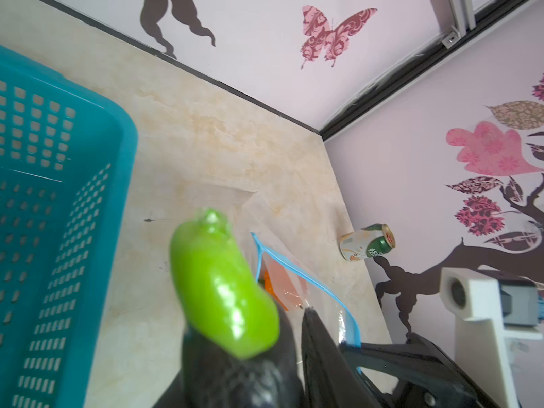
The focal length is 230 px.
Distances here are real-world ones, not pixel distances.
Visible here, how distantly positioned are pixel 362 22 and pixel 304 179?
0.360 metres

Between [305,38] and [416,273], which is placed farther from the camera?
[416,273]

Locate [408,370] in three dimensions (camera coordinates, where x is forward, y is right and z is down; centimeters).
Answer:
(17.8, 10.0, 11.4)

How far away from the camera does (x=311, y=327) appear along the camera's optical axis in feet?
0.271

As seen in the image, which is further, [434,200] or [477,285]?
[434,200]

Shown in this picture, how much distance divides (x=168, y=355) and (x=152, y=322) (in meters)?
0.039

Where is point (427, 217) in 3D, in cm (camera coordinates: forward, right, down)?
(62.4, 41.0, 3.1)

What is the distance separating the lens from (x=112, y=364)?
220mm

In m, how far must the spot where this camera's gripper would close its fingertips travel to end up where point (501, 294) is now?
0.181

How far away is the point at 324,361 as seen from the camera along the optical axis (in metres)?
0.069

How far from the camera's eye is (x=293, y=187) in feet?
1.798

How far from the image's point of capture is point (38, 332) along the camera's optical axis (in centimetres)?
17.7

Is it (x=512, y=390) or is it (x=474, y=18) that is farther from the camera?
(x=474, y=18)

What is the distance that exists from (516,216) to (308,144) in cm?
49.1

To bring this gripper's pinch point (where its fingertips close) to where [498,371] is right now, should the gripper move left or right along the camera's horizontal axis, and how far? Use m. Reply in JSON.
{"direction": "right", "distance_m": 0.159}

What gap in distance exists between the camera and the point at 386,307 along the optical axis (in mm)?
685

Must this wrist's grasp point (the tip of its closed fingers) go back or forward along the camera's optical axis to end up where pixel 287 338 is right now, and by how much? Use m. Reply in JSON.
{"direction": "back", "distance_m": 0.022}

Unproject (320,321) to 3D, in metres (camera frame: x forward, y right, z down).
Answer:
(0.087, 0.018, 0.040)

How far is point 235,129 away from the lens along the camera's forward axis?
47.6cm

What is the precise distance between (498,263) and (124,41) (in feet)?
2.787

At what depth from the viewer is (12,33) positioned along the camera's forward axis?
0.823ft

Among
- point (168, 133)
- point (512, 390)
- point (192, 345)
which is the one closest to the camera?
point (192, 345)

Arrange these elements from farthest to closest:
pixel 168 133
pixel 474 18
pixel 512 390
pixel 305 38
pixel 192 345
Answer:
1. pixel 474 18
2. pixel 305 38
3. pixel 168 133
4. pixel 512 390
5. pixel 192 345

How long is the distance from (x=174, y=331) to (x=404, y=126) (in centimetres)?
72.8

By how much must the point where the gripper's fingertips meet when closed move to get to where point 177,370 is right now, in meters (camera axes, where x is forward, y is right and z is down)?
(0.161, -0.101, 0.126)

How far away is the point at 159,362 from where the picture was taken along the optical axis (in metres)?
0.248

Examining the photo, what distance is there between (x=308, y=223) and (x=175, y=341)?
1.158ft
